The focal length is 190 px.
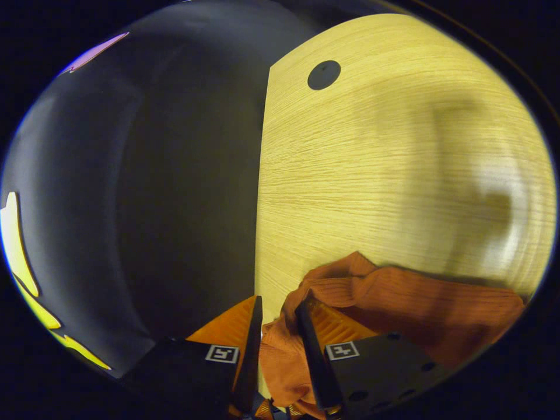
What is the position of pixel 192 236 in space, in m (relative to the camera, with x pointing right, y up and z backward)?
(-0.111, -0.038, -0.218)

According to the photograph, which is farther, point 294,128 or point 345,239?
point 294,128

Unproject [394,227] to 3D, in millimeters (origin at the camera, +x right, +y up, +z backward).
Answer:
(87, -14, -124)

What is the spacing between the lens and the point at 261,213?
0.298 metres

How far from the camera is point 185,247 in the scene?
208 mm

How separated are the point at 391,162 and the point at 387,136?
0.085 ft

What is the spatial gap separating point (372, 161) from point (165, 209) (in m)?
0.221

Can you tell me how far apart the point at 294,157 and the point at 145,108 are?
0.210 metres

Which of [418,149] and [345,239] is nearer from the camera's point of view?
[418,149]

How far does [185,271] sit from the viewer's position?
0.675 feet

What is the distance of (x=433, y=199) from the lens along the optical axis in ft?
0.318

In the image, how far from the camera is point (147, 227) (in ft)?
0.563

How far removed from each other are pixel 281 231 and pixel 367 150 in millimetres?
161

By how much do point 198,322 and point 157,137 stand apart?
0.290m

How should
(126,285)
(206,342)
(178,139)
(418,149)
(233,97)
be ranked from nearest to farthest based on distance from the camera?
(206,342) → (418,149) → (126,285) → (178,139) → (233,97)

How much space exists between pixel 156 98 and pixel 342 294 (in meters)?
0.314

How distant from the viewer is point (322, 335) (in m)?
0.076

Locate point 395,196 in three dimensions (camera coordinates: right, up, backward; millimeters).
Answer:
(88, 12, -123)

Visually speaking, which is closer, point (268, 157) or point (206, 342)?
point (206, 342)

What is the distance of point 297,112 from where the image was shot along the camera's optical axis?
22.3cm

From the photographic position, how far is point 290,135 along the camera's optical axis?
0.238 metres

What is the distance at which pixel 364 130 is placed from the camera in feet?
0.470

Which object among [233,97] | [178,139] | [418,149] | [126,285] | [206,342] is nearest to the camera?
[206,342]
